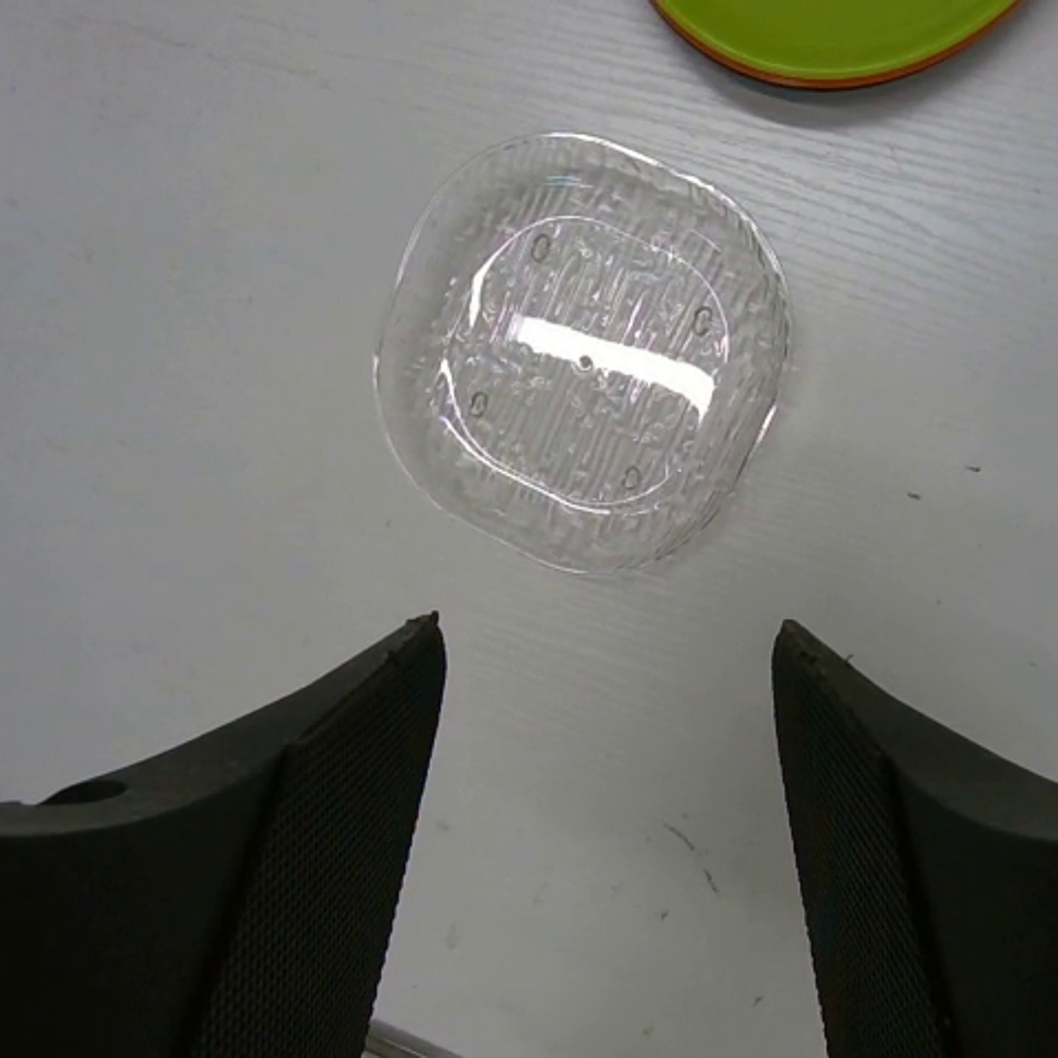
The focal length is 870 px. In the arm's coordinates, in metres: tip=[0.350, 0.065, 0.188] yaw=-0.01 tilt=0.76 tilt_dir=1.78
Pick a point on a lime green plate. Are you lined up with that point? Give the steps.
Lime green plate: pixel (785, 42)
Where the gripper would land if it went straight down: (722, 520)
Error right in the picture ≈ 0.020 m
Error up in the picture ≈ 0.153 m
Picture right, in the arm's axes = (cos(yaw), sin(yaw)) = (cos(-0.01), sin(-0.01)) = (1.000, -0.010)
Picture up, in the arm's axes = (-sin(yaw), cos(yaw)) = (0.010, 1.000)
Move = error right × picture right + error up × picture up = 0.020 × (1.000, -0.010) + 0.153 × (0.010, 1.000) = (0.022, 0.153) m
Target = tip + move = (0.350, 0.065) + (0.022, 0.153) = (0.372, 0.218) m
Length of the move = √(0.022² + 0.153²) = 0.155 m
Lined up (within 0.02 m)? 0.155 ≥ 0.02, so no
